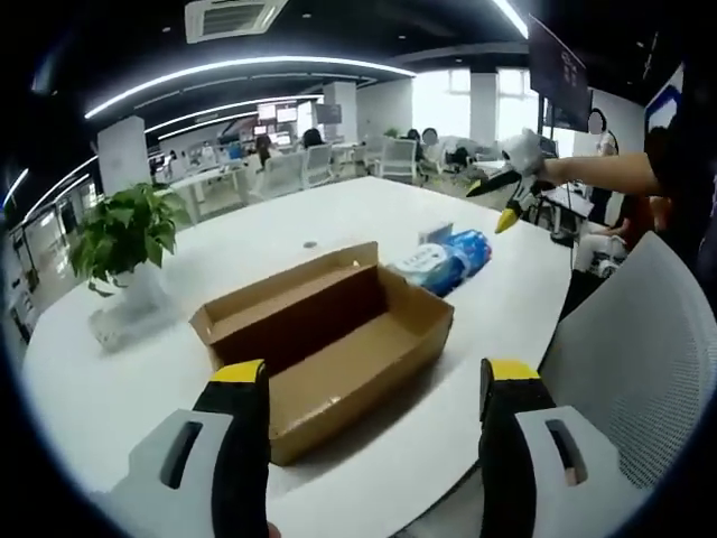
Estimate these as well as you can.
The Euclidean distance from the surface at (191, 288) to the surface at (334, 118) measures 377.8cm.
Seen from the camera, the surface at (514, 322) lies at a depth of 36.6cm.
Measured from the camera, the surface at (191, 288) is 47.3cm away.
